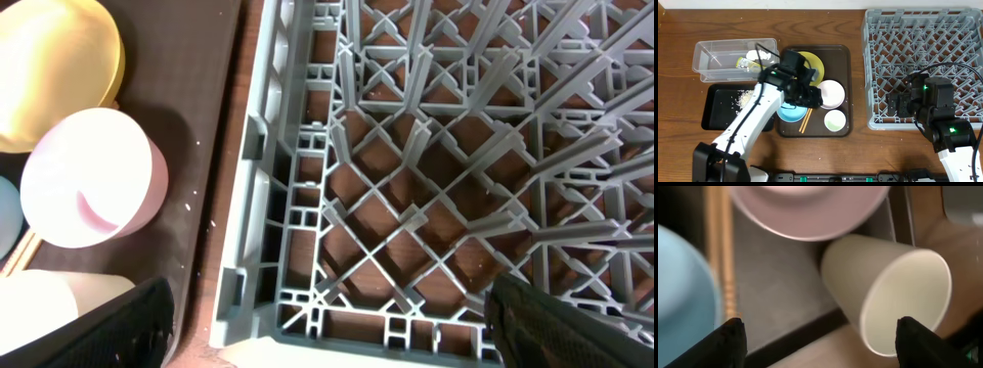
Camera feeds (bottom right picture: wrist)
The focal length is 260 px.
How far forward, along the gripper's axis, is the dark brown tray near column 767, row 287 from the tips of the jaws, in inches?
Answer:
4.3
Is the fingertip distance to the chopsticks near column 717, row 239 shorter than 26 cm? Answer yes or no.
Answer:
Yes
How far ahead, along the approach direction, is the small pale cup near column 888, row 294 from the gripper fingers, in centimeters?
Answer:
9.8
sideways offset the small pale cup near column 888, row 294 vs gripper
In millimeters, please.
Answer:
57 right
